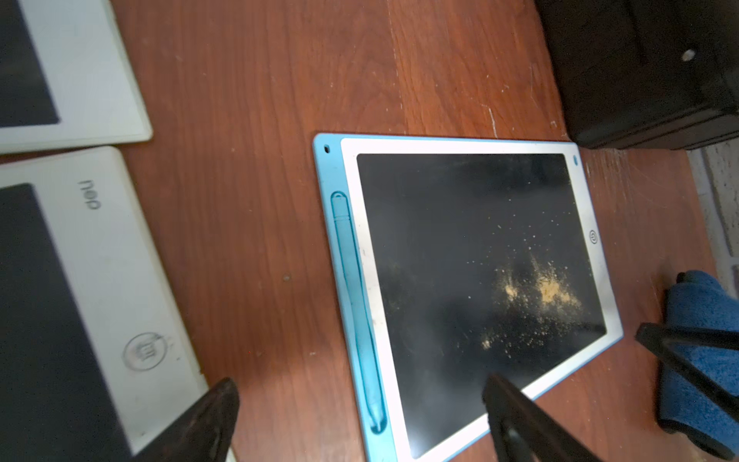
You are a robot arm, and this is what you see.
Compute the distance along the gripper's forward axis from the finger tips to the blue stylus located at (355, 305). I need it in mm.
52

